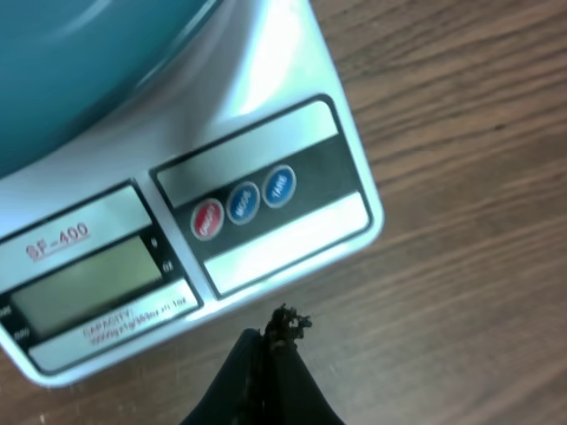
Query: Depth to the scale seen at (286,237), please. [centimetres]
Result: 14.6
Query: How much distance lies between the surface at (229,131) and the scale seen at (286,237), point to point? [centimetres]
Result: 4.5
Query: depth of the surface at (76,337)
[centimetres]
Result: 14.1
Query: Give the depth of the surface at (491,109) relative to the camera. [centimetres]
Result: 16.6
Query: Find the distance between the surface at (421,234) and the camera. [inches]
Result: 6.7
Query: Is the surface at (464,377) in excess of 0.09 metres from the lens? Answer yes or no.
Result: yes
